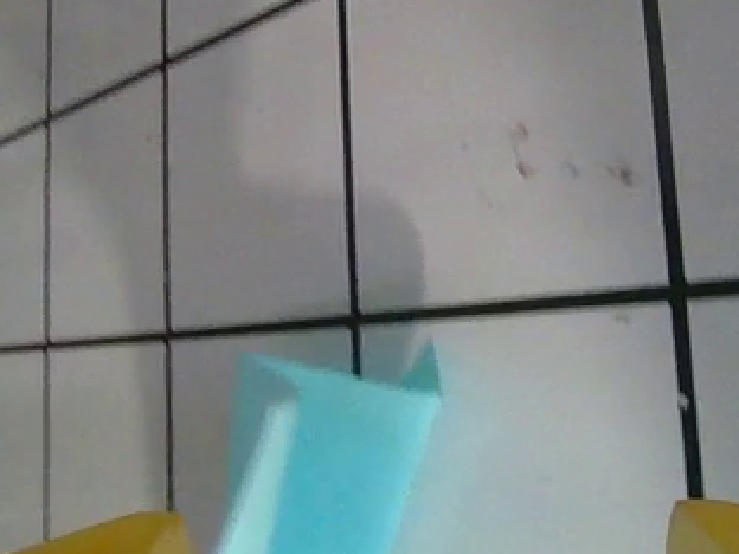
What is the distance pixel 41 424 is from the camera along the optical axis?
1.349 feet

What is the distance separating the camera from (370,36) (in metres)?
0.26

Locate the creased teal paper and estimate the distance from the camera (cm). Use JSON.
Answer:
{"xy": [313, 543], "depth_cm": 26.3}

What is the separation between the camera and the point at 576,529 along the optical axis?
209mm

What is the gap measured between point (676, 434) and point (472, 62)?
0.338 feet

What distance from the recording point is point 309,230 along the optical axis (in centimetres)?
28.0

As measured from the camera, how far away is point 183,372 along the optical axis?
0.33 metres

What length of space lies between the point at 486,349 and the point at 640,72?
0.246 feet

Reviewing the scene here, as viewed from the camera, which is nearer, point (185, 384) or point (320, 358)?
point (320, 358)

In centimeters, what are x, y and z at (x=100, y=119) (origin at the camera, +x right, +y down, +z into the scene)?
(-10.9, -6.4, 38.1)

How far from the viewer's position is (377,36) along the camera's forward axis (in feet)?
0.85

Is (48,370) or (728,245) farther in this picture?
(48,370)

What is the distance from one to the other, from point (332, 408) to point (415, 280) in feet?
0.13

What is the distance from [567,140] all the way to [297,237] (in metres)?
0.10

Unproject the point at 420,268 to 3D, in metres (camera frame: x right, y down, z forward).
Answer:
(0.014, -0.002, 0.246)

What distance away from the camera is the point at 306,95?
282 millimetres

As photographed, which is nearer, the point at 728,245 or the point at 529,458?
the point at 728,245

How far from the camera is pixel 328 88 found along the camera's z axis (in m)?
0.28
